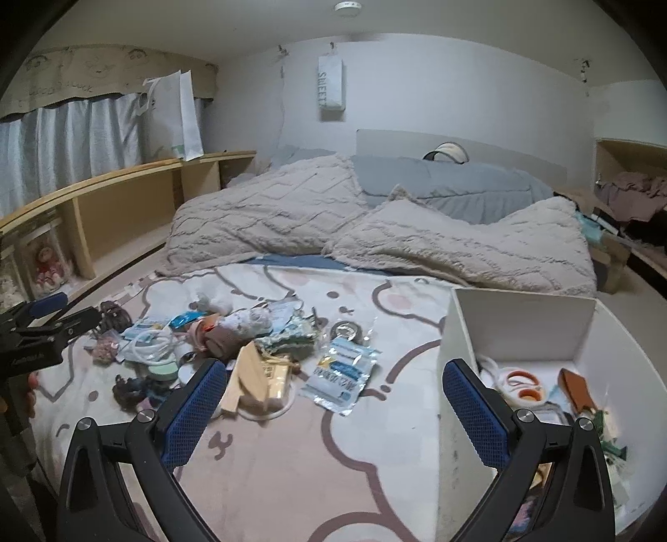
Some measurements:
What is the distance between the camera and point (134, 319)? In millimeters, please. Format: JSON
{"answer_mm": 393}
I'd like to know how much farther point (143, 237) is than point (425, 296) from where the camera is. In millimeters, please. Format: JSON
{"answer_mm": 359}
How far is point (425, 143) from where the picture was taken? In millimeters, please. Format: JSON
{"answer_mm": 1013}
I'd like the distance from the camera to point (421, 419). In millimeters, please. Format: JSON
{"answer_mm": 250}
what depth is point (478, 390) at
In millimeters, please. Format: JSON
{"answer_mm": 80}
